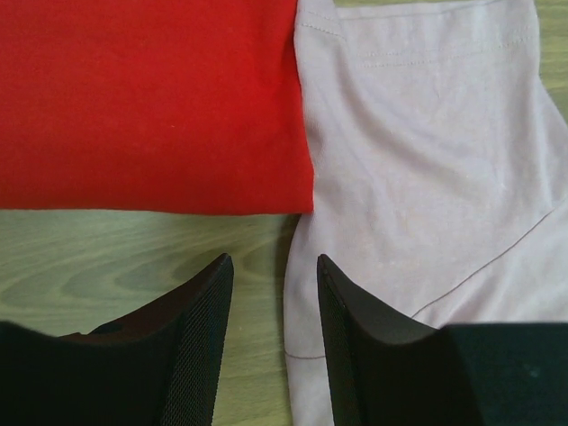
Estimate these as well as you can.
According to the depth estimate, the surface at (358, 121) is 19 cm from the camera.
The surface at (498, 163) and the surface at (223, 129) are 17 cm apart.
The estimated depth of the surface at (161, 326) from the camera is 7 cm.
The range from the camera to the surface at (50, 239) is 16 cm.
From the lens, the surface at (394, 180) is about 20 cm away.
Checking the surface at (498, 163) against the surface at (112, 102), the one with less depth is the surface at (112, 102).
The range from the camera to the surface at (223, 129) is 15 cm.
